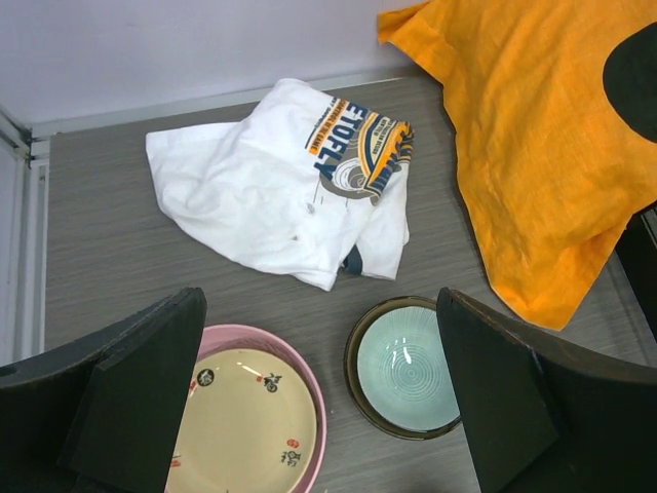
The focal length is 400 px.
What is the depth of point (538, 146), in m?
0.419
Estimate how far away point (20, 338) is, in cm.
43.2
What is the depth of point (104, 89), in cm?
52.1
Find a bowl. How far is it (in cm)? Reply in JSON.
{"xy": [395, 364], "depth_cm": 39.0}
